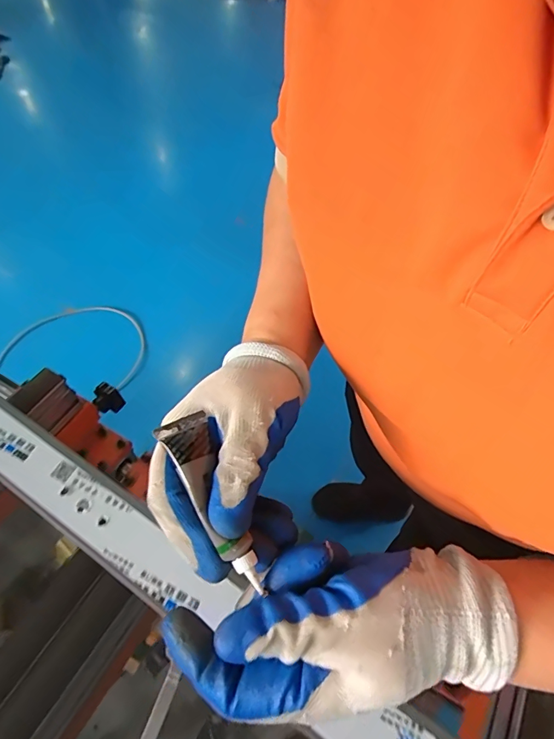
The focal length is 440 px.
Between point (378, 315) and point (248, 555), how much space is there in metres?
0.145

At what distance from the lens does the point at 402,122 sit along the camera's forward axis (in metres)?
0.193

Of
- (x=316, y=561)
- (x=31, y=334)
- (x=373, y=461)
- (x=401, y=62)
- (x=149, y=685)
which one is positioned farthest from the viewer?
(x=31, y=334)

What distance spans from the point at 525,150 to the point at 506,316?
6.3 cm

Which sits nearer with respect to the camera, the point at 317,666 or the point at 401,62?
the point at 401,62

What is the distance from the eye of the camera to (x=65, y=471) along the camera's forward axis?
362 millimetres

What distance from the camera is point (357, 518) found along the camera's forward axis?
111.9cm

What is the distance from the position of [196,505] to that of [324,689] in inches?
4.03

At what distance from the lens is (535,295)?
173mm

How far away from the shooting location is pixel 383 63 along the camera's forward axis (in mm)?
189

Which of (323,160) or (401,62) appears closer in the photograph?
(401,62)

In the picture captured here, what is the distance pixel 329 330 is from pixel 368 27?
153mm

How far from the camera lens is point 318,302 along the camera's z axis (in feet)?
0.904

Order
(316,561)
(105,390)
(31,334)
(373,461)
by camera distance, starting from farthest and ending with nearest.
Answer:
1. (31,334)
2. (373,461)
3. (105,390)
4. (316,561)

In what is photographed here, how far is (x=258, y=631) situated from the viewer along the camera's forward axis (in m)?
0.205

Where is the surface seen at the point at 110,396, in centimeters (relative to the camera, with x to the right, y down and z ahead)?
(-22.1, 3.5, 58.0)

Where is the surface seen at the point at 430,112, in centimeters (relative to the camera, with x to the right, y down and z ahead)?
(6.4, -10.7, 18.3)

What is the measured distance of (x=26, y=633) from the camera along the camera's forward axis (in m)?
0.328

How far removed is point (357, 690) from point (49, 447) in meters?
0.302

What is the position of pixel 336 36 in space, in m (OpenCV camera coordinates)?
(0.027, -0.152, 0.201)

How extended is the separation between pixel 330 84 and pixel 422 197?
0.240 feet

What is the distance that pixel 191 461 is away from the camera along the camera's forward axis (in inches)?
9.01

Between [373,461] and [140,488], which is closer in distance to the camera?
[140,488]
